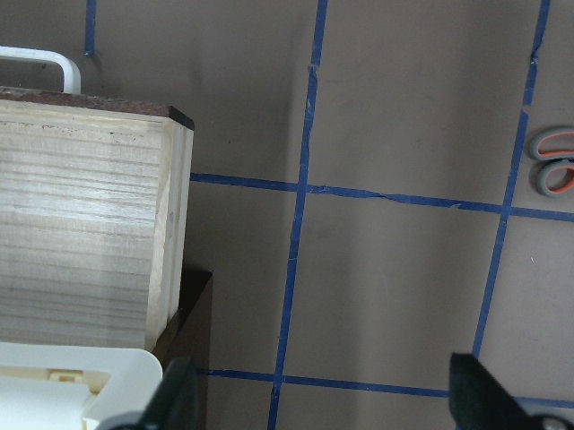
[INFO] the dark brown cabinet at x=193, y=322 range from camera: 15 inches
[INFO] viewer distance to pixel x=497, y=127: 18 inches
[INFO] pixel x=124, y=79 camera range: 18 inches
